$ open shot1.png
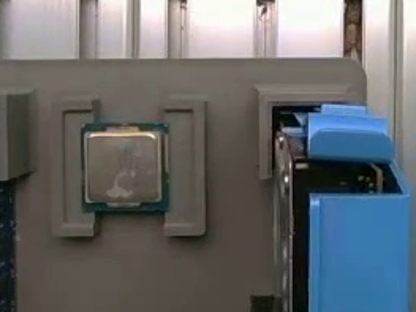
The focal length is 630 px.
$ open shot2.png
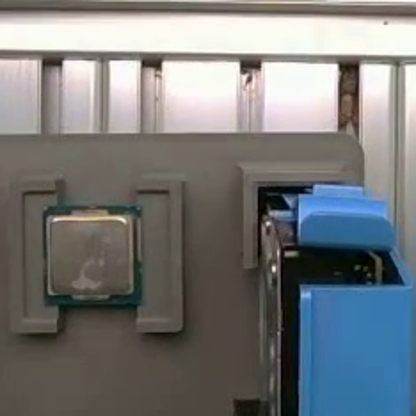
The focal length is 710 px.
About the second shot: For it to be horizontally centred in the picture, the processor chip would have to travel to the right.
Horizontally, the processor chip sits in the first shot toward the left.
